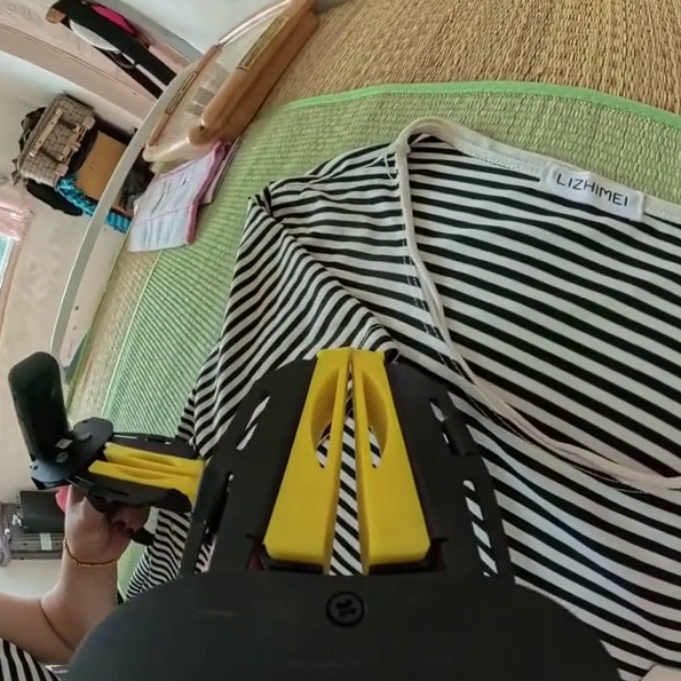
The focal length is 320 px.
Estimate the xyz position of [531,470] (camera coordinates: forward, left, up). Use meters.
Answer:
(0.140, -0.099, -0.066)

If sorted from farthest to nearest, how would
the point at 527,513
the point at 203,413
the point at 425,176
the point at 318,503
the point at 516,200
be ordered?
the point at 203,413, the point at 425,176, the point at 516,200, the point at 527,513, the point at 318,503

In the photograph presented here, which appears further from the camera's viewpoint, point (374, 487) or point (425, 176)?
point (425, 176)

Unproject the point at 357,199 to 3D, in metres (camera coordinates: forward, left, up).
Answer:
(0.250, -0.014, 0.115)

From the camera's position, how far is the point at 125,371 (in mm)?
501

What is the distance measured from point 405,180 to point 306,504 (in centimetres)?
22.5

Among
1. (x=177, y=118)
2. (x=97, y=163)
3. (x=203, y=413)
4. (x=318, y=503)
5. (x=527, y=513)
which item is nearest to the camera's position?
(x=318, y=503)

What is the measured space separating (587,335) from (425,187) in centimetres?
15.0

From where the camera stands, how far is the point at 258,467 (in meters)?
0.074

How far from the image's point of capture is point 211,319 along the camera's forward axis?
35.6 cm

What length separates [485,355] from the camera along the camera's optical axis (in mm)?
170

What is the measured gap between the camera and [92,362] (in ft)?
2.187

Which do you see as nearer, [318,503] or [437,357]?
[318,503]

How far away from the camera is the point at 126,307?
0.584m

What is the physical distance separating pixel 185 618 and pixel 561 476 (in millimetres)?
168

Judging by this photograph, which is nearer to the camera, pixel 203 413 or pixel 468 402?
pixel 468 402

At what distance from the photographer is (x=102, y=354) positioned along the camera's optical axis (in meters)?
0.625

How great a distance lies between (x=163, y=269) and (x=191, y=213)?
11.6 cm

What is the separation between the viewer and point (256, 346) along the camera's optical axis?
277mm

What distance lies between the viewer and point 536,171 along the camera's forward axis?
0.549ft

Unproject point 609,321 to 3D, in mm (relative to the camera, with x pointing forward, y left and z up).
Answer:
(132, -140, 12)

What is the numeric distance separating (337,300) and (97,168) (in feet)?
7.914

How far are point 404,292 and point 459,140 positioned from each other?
4.93 inches
